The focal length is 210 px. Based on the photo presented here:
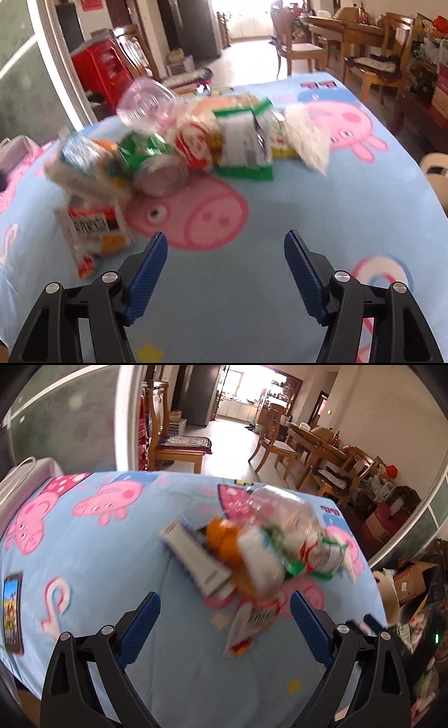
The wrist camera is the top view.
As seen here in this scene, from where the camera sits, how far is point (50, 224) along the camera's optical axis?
0.862ft

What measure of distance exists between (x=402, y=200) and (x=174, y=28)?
452.0 cm

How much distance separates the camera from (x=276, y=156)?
0.858 feet

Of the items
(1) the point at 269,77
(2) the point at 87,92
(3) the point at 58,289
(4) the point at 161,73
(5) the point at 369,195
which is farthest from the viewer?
(4) the point at 161,73

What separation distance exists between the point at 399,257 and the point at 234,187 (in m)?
0.20

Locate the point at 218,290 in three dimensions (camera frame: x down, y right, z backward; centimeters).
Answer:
(9.5, -0.5, -16.8)

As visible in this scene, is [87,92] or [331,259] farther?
[87,92]

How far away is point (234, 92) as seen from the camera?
431 mm

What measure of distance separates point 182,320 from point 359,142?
0.993ft

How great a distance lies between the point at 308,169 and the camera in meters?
0.24

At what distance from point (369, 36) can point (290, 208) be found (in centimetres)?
213.1

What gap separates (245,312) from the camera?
0.15m

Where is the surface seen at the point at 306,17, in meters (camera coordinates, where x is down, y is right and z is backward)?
(-2.011, 0.995, -1.889)

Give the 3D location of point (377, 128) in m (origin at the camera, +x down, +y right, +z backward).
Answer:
(-0.084, 0.241, -0.265)

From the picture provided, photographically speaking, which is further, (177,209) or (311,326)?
(177,209)

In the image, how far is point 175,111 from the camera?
23.3 cm

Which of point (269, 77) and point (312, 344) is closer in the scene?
point (312, 344)

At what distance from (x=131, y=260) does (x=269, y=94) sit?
1.299ft

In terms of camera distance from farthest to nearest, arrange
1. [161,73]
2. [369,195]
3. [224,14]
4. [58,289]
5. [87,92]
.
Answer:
[224,14] > [161,73] > [87,92] > [369,195] > [58,289]

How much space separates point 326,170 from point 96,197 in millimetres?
259

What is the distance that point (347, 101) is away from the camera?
0.33 m

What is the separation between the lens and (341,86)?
0.37 m

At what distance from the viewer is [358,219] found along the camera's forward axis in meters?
0.18
